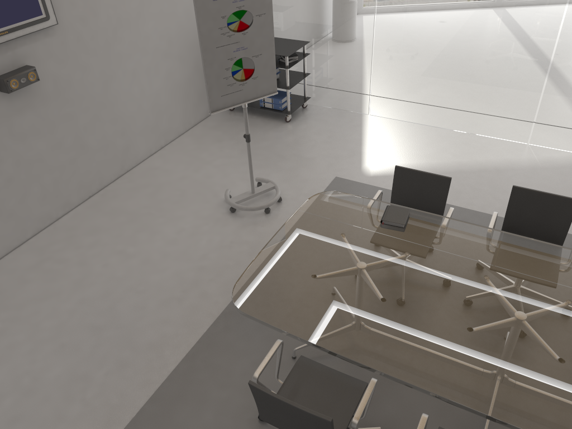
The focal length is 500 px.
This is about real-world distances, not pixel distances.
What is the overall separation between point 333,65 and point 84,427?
4.80 metres

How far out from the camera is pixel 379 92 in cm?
605

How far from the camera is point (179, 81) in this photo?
578cm

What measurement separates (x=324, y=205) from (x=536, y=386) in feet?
5.68

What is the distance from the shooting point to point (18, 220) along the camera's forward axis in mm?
4380

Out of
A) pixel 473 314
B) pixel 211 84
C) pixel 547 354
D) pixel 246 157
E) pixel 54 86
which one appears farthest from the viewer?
pixel 246 157

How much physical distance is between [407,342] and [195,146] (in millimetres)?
3967

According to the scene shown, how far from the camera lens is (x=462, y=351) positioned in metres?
2.46

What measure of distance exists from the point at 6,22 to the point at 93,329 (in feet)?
7.97

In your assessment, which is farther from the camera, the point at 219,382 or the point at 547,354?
the point at 219,382

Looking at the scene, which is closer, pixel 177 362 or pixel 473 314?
pixel 473 314

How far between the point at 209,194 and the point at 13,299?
1.95 metres

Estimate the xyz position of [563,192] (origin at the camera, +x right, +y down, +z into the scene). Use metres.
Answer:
(2.66, -0.21, 4.75)

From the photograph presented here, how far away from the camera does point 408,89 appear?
5.84 meters

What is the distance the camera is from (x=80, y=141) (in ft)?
15.6

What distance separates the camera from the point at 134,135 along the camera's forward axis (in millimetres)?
5361

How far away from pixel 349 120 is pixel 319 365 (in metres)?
3.99

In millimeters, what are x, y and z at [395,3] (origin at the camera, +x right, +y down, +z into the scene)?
(1187, -2293, 5386)

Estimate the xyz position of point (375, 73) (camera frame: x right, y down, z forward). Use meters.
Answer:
(1.07, -1.69, 5.94)

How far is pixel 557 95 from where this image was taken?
16.8 ft

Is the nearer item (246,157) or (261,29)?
(261,29)

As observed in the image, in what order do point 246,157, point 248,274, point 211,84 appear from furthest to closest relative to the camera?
1. point 246,157
2. point 211,84
3. point 248,274

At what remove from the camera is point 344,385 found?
2.67 meters
